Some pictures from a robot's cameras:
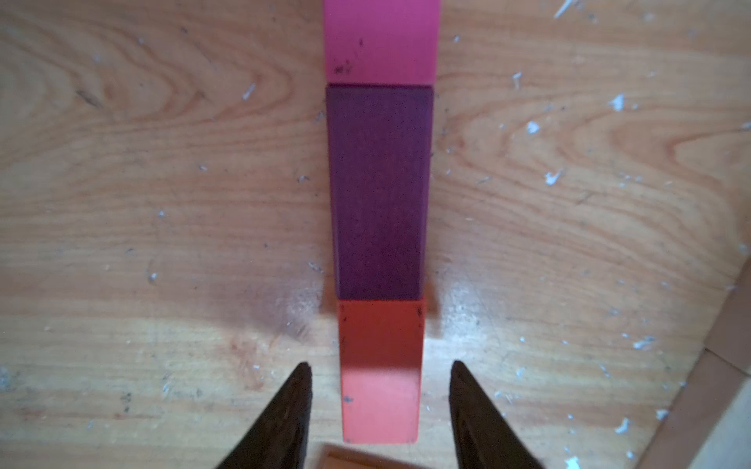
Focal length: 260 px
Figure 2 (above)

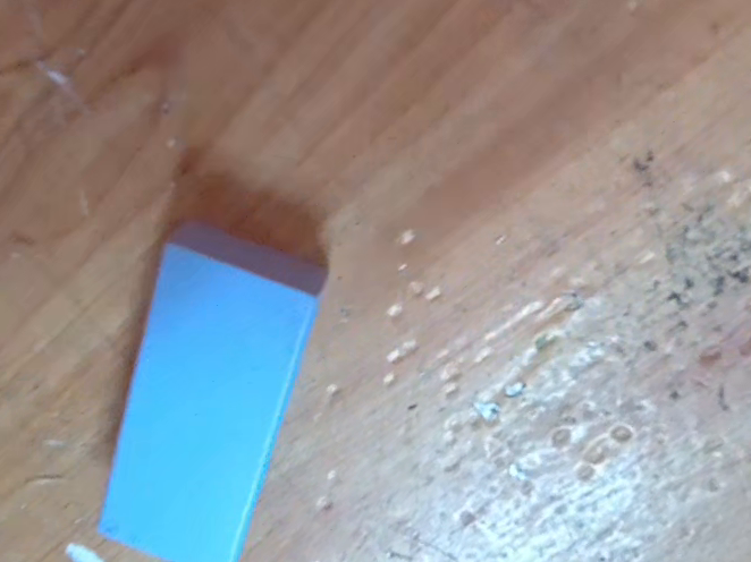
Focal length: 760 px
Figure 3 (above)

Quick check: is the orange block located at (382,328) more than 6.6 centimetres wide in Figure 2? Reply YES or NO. NO.
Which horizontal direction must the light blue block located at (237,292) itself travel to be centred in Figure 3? right
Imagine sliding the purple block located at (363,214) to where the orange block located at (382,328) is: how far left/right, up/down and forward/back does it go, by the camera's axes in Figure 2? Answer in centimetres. right: 0.5, down: 3.5, forward: 1.0
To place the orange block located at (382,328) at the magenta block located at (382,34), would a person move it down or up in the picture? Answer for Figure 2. up
